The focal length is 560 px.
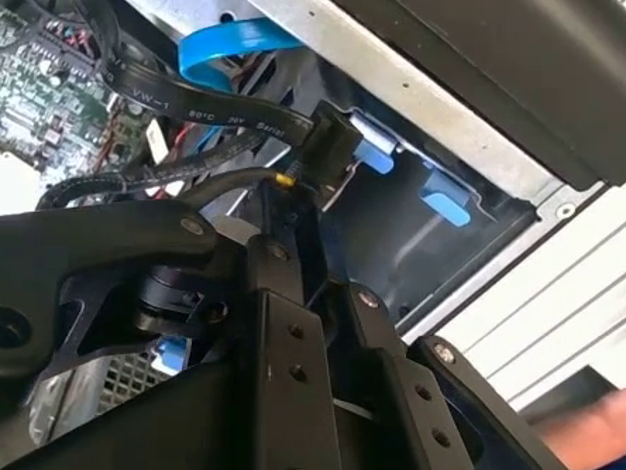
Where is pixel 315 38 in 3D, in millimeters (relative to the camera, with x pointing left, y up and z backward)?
(0, 44, -125)

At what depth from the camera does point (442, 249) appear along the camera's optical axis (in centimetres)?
19.6

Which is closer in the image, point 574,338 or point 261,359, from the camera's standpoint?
point 261,359

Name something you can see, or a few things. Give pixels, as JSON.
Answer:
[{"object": "black wire plug", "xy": [330, 147]}]

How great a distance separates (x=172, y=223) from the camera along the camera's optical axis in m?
0.108

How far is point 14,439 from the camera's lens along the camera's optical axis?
0.066 meters

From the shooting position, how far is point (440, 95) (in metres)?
0.136

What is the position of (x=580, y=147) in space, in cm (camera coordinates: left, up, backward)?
(-6.7, 2.2, -14.6)

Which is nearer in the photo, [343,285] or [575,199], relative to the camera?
[343,285]

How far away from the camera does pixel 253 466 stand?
0.067m

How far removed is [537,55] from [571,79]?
0.037ft

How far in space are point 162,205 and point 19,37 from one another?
206 millimetres

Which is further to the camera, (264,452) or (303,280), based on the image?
(303,280)

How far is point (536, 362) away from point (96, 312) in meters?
0.429

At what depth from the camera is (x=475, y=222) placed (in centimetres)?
18.1

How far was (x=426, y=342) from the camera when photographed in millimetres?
124

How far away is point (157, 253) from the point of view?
3.93 inches

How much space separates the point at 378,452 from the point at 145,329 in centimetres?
5.1
